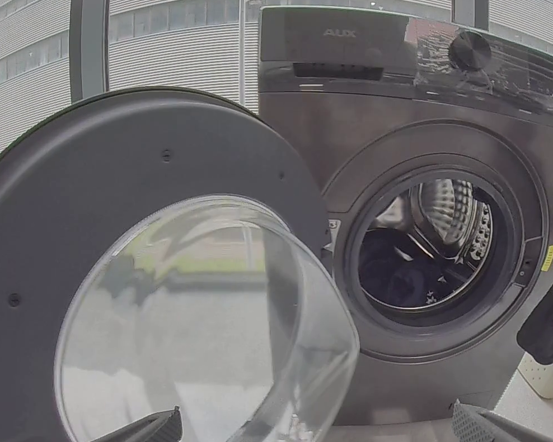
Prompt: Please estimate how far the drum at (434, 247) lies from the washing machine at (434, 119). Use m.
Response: 0.472 metres

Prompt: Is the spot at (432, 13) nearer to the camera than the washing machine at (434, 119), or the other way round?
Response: the washing machine at (434, 119)

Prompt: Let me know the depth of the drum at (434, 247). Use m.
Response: 0.730 metres

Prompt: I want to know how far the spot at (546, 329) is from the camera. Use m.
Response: 0.320 metres

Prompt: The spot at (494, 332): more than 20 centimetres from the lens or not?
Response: yep

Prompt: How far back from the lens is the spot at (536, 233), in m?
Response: 0.401 metres

